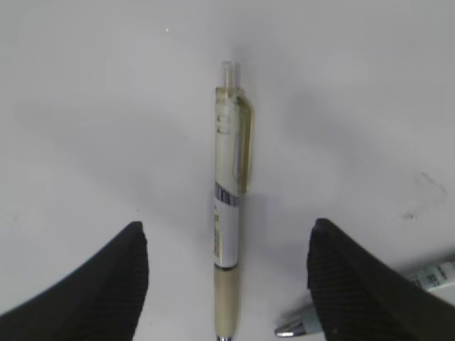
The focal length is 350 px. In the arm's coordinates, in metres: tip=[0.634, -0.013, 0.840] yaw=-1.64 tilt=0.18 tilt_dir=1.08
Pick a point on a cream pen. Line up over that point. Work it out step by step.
Cream pen: pixel (229, 212)
Where the gripper would land: (238, 182)
Error right in the picture ≈ -0.003 m
Error up in the picture ≈ -0.014 m
Picture right, in the arm's axes = (cos(yaw), sin(yaw)) = (cos(-1.64), sin(-1.64)) = (-0.069, -0.998)
Picture up, in the arm's axes = (-sin(yaw), cos(yaw)) = (0.998, -0.069)
Move = error right · picture right + error up · picture up = -0.003 · (-0.069, -0.998) + (-0.014) · (0.998, -0.069) = (-0.014, 0.004) m
Target = tip + move = (0.634, -0.013) + (-0.014, 0.004) = (0.620, -0.009) m
Length of the move = √((-0.014)² + 0.004²) = 0.015 m
Lined up already (within 0.02 m)? 0.015 < 0.02, so yes
